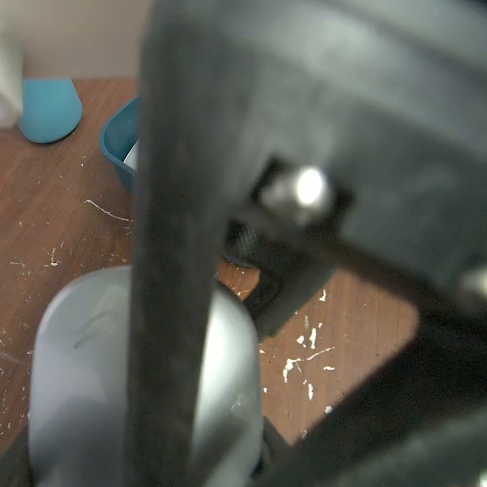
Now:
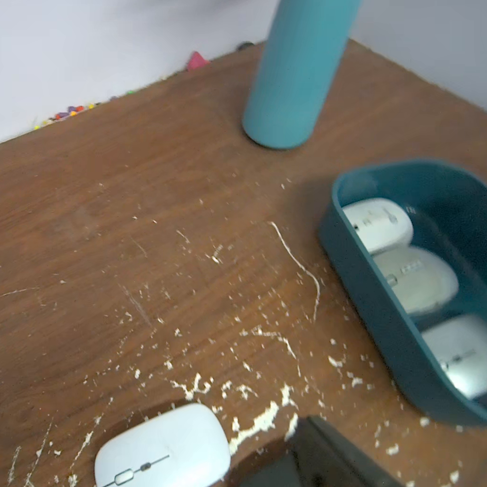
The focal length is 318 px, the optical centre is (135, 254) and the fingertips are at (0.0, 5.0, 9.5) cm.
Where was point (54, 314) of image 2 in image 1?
out of view
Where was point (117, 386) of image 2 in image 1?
[12, 442]
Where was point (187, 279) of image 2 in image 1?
[37, 298]
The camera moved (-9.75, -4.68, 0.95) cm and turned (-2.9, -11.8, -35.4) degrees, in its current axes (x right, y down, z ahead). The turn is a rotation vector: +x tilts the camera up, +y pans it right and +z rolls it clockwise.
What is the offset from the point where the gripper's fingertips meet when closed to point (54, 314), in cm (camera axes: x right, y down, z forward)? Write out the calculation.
In image 1: out of view, so can't triangulate
Estimated depth ≈ 34.1 cm
Right of the camera ≈ -8.7 cm
Down from the camera ≈ 6.0 cm
Offset = (right, down, depth) - fingertips = (-8.7, 6.0, 34.1) - (0.0, 5.0, 9.5) = (-8.7, 1.0, 24.6) cm
Between the fingers? no
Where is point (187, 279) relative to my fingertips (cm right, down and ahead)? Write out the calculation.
In image 1: (37, 298)
Lens distortion: small
With the camera's turn undone = (37, 298) rotated by (2.9, 11.8, 35.4) degrees = (99, 238)
Parallax in x = 99 - 187 = -88 px
Pixels from centre = 99 - 135 = -36 px
Depth = (focal length · move right - pixels from centre · move ahead) / parallax = (318 · (-9.75) - (-36) · 0.95) / (-88) = (-3100.5 - (-34.2)) / (-88) = -3066.3 / (-88) = 34.8 cm
Right of the camera ≈ 5.7 cm
Down from the camera ≈ 2.5 cm
Offset = (right, down, depth) - fingertips = (5.7, 2.5, 34.8) - (0.0, 5.0, 9.5) = (5.7, -2.5, 25.3) cm
Between the fingers? no
